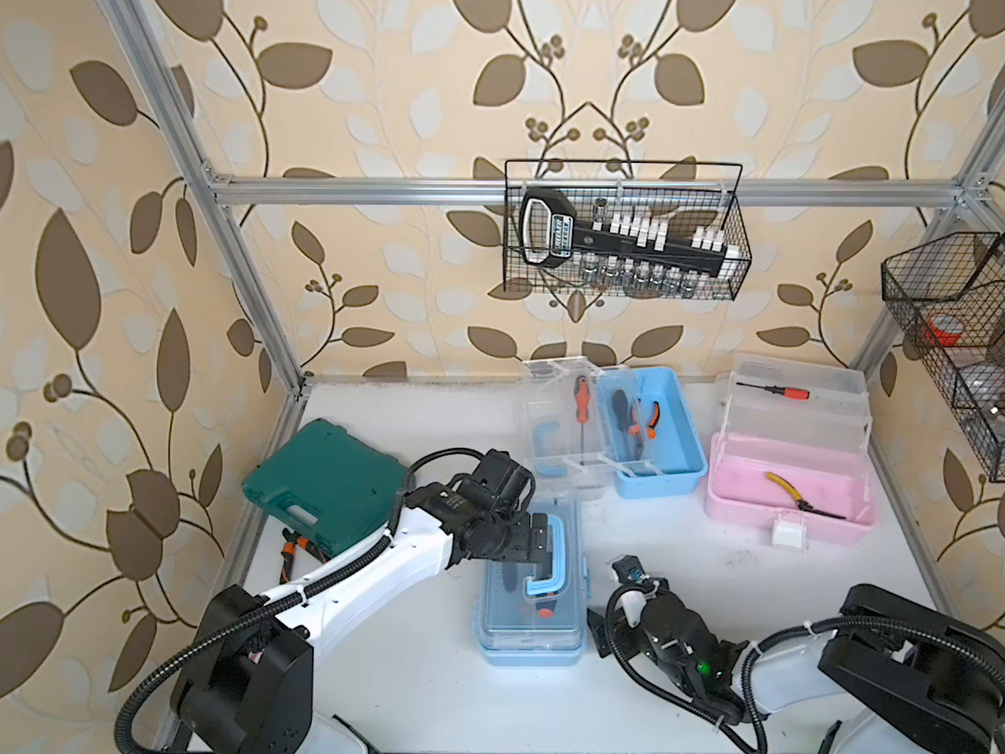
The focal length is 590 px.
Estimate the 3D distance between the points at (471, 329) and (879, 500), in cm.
81.9
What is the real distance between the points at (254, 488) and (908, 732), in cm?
95.9
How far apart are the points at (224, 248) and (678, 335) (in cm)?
84.3
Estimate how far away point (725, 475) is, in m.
1.077
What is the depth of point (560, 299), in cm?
111.8
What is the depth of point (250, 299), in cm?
107.8
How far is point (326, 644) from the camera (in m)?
0.460
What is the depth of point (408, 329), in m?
1.166
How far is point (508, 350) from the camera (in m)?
1.207
